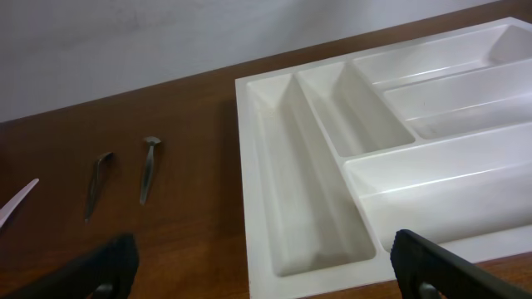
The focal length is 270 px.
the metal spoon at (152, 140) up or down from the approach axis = down
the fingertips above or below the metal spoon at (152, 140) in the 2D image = below
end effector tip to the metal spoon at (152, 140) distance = 37.9 cm
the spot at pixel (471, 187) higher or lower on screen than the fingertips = higher
